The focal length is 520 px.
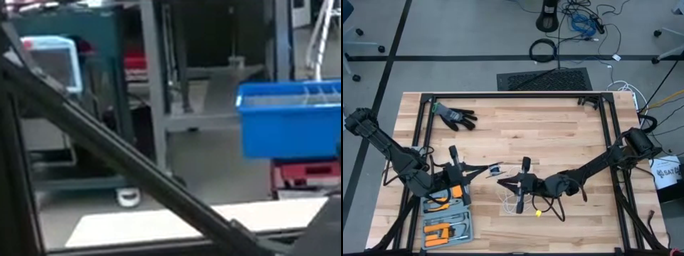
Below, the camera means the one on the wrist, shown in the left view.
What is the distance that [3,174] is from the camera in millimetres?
494

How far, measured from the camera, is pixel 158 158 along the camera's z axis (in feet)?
8.00

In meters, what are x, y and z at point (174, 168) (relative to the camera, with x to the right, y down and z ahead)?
(0.030, 0.200, 2.654)

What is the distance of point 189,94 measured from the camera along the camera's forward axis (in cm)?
312.5

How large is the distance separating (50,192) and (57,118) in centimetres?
218.0

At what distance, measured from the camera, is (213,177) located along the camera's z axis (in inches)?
97.10

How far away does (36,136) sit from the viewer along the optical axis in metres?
2.49

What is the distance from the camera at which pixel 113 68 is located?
2.29 meters

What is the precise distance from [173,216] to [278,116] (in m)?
1.27

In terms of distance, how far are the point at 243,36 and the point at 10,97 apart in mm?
2824

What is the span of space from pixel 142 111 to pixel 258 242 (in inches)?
86.41

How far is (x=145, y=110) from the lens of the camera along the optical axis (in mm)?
2695

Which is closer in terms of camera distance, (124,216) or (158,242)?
(158,242)

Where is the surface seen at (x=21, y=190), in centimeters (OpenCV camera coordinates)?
(-12.5, 5.5, 50.3)

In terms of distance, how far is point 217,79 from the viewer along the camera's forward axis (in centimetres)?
320.2

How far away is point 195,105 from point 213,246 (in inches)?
90.36

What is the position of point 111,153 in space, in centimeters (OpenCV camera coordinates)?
(-4.8, 2.3, 48.6)

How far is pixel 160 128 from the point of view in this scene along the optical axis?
243.5 centimetres

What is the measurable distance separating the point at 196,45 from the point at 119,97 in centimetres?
110.1
